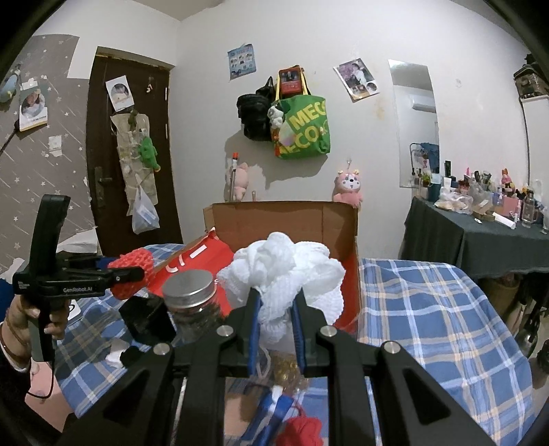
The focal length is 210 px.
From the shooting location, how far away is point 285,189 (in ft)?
4.500

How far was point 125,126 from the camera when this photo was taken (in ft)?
3.406

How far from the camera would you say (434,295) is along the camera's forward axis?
29.5 centimetres

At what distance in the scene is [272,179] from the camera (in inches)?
54.13

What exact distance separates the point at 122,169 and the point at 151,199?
0.362 metres

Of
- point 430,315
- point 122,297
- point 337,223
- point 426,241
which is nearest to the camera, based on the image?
point 122,297

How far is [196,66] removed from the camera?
3.947ft

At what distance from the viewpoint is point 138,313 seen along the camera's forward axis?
0.232 m

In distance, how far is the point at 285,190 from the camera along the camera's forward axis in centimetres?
137.4

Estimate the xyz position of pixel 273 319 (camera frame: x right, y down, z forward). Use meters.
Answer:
(0.000, 0.043, 0.105)

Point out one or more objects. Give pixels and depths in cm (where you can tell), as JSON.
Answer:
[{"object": "white mesh bath pouf", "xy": [281, 271]}, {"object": "box", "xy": [285, 223], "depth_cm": 48.2}, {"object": "black block", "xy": [146, 319], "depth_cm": 22.8}, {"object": "cluttered dark side table", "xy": [480, 233]}]

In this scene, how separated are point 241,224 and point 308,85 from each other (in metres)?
1.129

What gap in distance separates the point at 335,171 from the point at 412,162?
0.520 meters

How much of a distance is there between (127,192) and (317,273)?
1510 mm

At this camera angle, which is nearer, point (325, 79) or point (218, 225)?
point (218, 225)

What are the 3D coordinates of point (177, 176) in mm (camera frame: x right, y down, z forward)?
(-838, -527, 1616)

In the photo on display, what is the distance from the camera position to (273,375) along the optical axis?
0.214 m

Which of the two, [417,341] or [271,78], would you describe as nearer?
[417,341]
